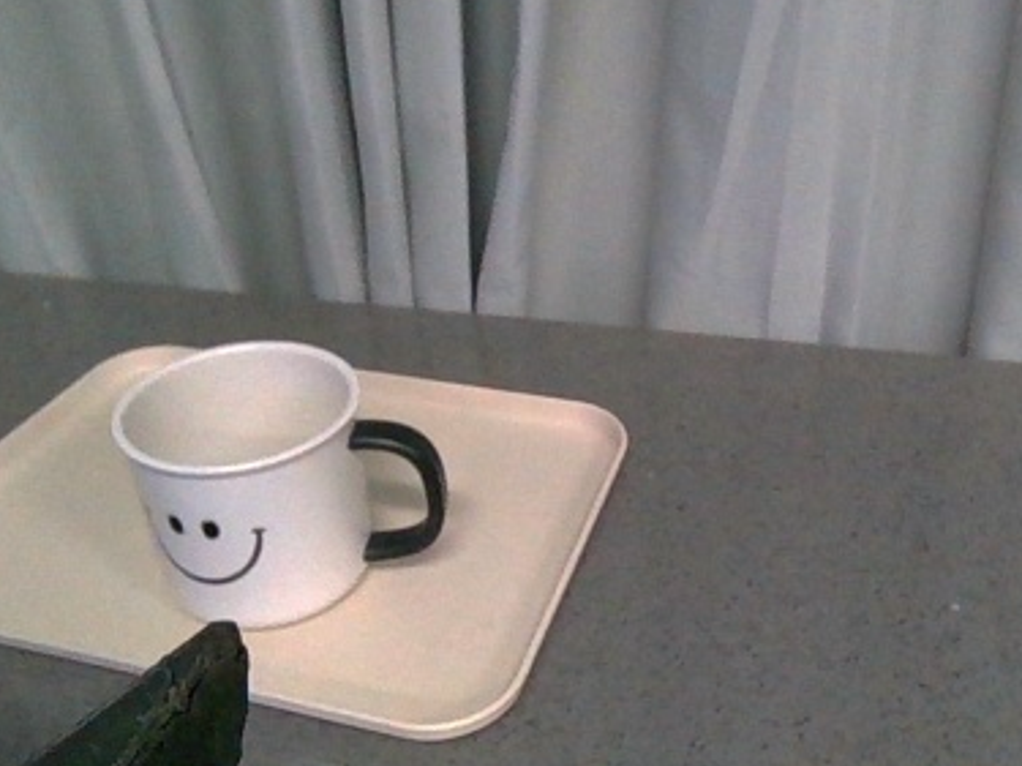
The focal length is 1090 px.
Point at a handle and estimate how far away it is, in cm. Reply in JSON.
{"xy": [385, 437], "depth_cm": 43.1}
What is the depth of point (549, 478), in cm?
54.2
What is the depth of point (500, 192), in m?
0.645
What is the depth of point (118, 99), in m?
0.670
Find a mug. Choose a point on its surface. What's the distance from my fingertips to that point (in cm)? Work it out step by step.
Where the fingertips would meet: at (693, 660), depth ≈ 10.0 cm
Mug: at (241, 437), depth ≈ 46.7 cm
Forward = object depth − fingertip depth = 46.7 − 10.0 = 36.7 cm
Right of the fingertips ≈ -16.6 cm
Down from the fingertips ≈ -1.3 cm
Straight-line distance = √(forward² + right² + down²) = √(36.7² + (-16.6)² + (-1.3)²) = 40.3 cm
